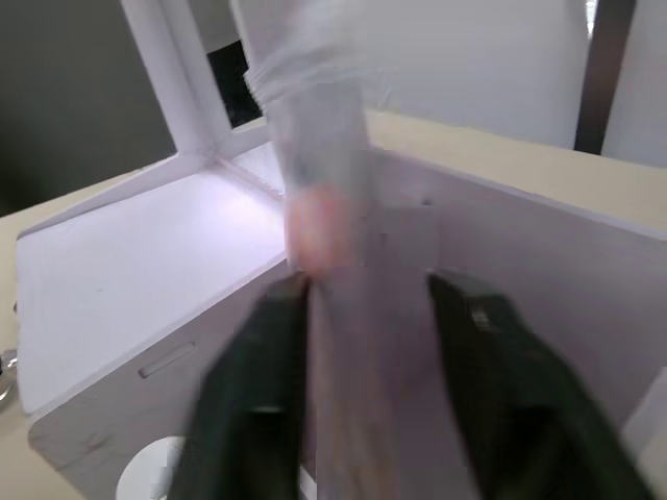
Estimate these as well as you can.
Say how much deeper the spot at pixel 69,264 sits than the spot at pixel 146,399.
6.3 centimetres.
I'm wondering how far the spot at pixel 167,253 is from the white organizer lid seen at 136,251.
2.0 centimetres.
Could you tell me how far apart the spot at pixel 132,410 and the spot at pixel 237,265 really are?
6.3 centimetres.
